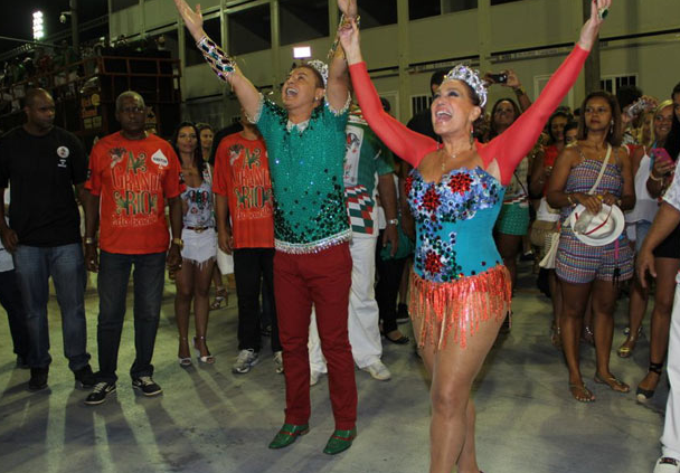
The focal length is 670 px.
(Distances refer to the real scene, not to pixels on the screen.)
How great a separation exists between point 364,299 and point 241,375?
105 centimetres

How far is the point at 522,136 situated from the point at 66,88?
16217 mm

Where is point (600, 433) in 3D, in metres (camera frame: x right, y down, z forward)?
(1.43, 1.08, 3.76)

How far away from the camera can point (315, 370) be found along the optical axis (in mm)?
4757

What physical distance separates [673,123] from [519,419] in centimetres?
210

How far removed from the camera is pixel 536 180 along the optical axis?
5.88 meters

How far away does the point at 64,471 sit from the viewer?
3.39m

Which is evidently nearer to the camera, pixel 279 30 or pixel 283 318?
pixel 283 318

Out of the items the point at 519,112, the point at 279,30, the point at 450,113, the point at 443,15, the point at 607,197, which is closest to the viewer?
the point at 450,113

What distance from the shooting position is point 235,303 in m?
7.25

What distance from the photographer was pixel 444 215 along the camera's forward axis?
2749 mm

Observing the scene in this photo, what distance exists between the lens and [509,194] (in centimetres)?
604

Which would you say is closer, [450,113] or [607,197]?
[450,113]

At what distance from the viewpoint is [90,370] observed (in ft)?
15.5

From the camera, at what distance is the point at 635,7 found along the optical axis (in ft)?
45.8

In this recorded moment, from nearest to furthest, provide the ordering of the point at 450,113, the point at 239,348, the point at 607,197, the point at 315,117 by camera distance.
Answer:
the point at 450,113
the point at 315,117
the point at 607,197
the point at 239,348

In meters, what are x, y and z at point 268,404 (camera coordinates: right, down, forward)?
(-0.45, 1.06, 4.28)

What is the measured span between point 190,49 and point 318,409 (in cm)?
2245

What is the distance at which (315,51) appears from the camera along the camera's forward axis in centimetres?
2011

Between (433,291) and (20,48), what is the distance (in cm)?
3806

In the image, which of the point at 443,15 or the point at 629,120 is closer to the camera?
the point at 629,120

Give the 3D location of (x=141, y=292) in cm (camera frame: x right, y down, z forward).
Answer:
(-134, 38, 455)

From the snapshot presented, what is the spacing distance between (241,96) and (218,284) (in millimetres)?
4170
